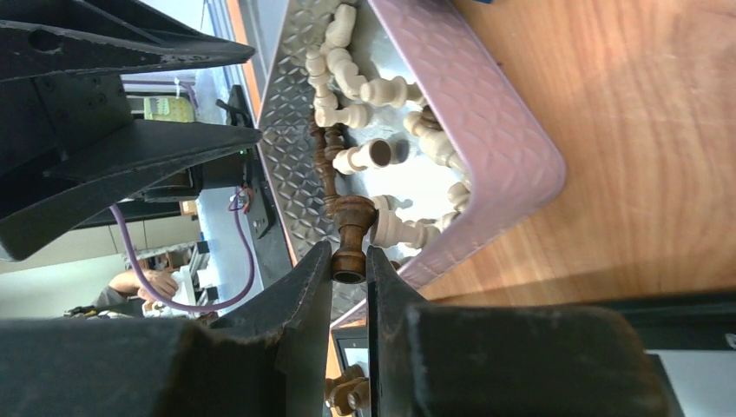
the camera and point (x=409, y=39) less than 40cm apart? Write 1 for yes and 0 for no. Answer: 1
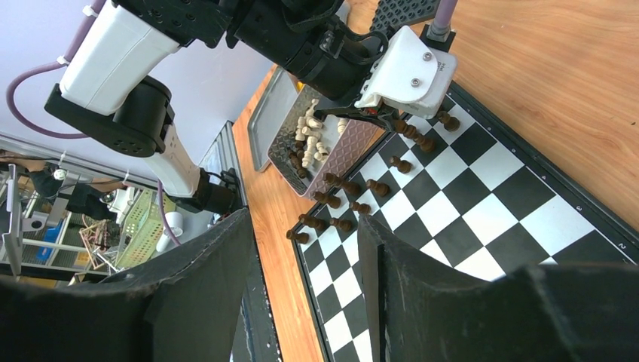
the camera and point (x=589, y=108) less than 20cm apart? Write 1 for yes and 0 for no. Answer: 0
